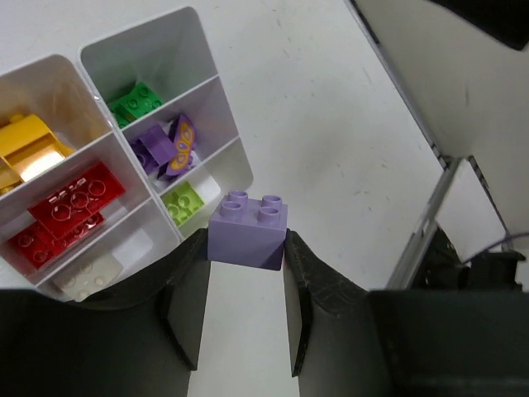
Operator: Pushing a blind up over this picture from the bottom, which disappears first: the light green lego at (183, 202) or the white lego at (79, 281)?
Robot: the white lego
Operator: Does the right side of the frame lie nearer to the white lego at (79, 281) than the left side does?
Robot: no
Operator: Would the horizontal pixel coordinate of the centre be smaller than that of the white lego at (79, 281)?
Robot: no
